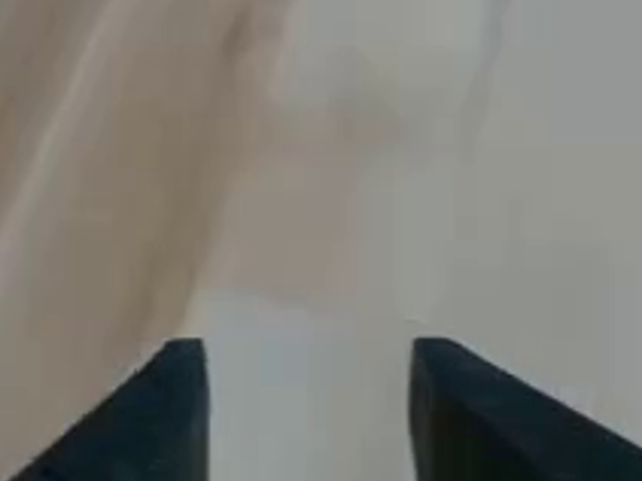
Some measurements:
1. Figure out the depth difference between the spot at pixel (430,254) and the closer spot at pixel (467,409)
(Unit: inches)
around 4.0 inches
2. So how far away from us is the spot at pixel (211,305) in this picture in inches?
around 7.4 inches
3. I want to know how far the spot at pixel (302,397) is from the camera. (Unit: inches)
around 7.0 inches
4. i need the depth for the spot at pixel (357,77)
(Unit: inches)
around 8.4 inches
